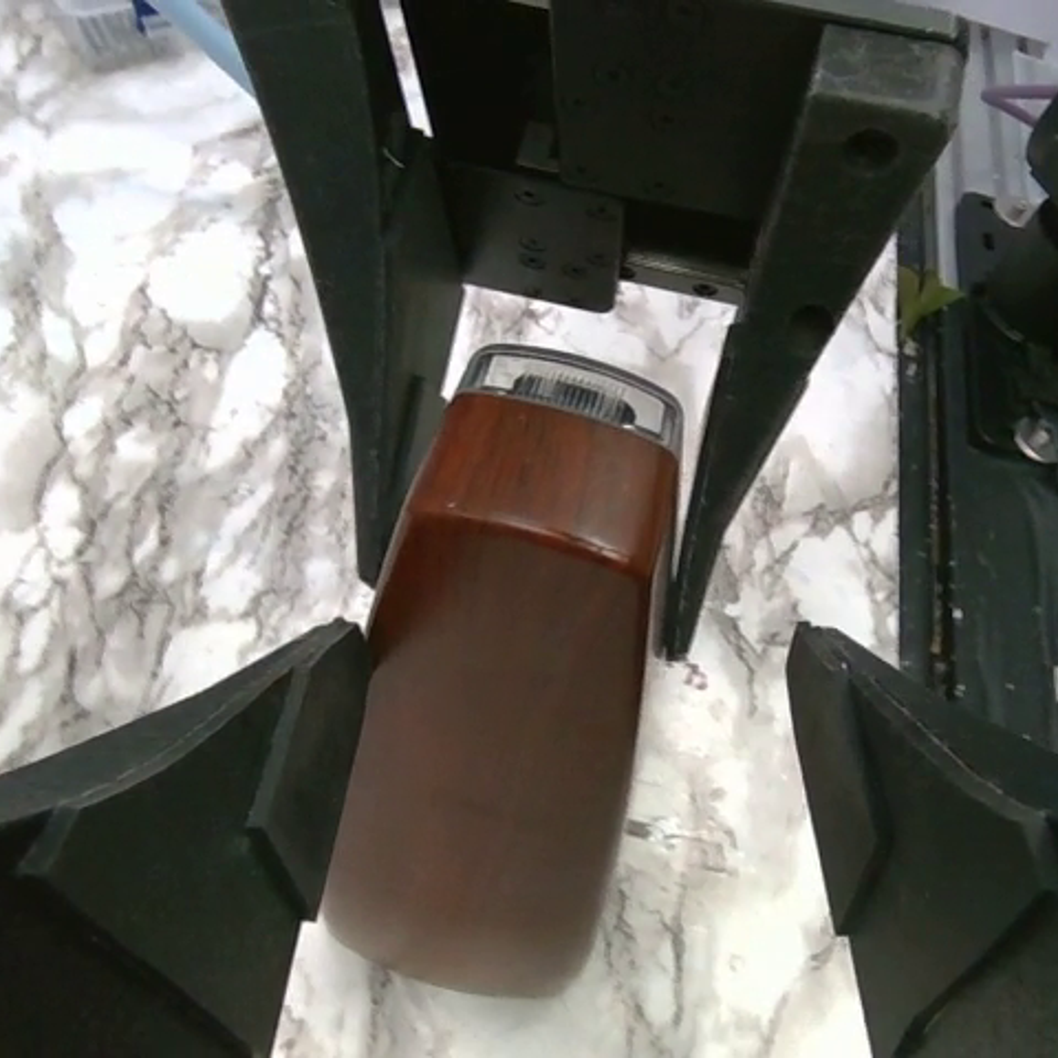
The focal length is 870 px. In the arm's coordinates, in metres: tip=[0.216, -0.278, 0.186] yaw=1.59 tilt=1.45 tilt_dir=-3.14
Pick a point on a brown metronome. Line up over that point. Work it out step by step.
Brown metronome: pixel (512, 627)
Spot straight below the gripper: (576, 649)
Error right in the picture ≈ -0.012 m
Error up in the picture ≈ -0.005 m (measured parallel to the ground, though from here the point appears above the landing spot)
Picture right, in the arm's axes = (cos(yaw), sin(yaw)) = (cos(1.59), sin(1.59)) = (-0.019, 1.000)
Picture up, in the arm's axes = (-sin(yaw), cos(yaw)) = (-1.000, -0.019)
Move = error right × picture right + error up × picture up = -0.012 × (-0.019, 1.000) + (-0.005) × (-1.000, -0.019) = (0.005, -0.012) m
New position = tip + move = (0.216, -0.278) + (0.005, -0.012) = (0.221, -0.290) m
Length of the move = √(0.005² + (-0.012)²) = 0.013 m
Lined up to begin with (within 0.02 m)? 0.013 < 0.02, so yes
